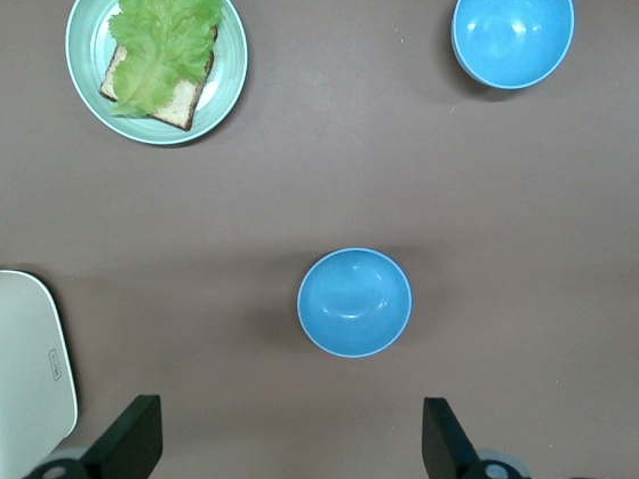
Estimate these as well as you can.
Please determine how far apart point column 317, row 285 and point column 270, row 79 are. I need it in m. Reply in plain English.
The distance separating point column 317, row 285 and point column 270, row 79 is roughly 0.253 m.
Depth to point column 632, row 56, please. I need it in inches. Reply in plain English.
Relative to the camera, point column 632, row 56 sits at a depth of 20.7 in.
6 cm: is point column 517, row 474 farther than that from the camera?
Yes.
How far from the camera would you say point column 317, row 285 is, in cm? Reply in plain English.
The distance from the camera to point column 317, row 285 is 55.2 cm.
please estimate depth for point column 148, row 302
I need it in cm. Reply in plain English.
The z-distance from the camera to point column 148, row 302 is 56.0 cm.
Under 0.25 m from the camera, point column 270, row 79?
No.
